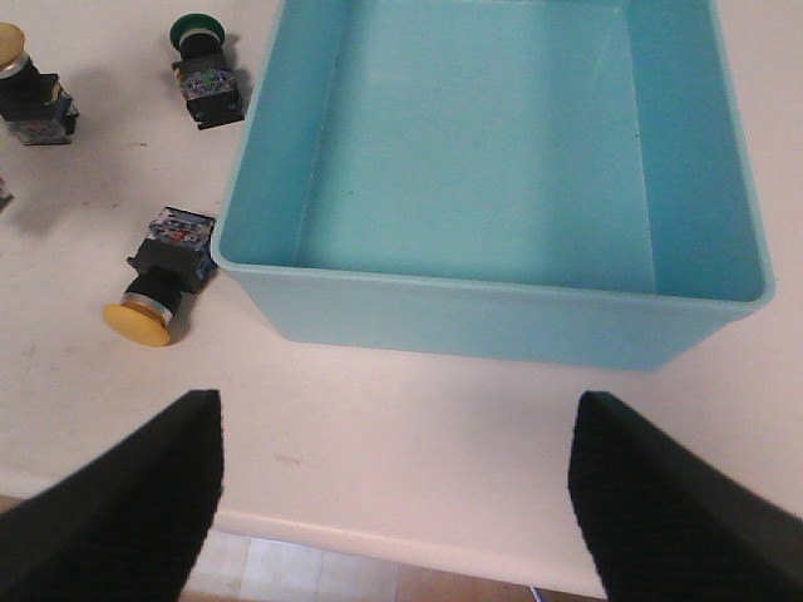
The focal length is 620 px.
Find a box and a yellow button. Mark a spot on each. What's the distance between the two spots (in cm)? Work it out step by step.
Box: at (499, 178), depth ≈ 40.3 cm
Yellow button: at (141, 326), depth ≈ 33.2 cm
Gap in the image plane ≈ 22.4 cm
Depth gap = 40.3 − 33.2 = 7.1 cm
Straight-line distance = √(gap in the image plane² + depth gap²) = √(22.4² + 7.1²) = 23.5 cm
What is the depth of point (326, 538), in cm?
31.0
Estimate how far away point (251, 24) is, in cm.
47.7
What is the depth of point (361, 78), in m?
0.45
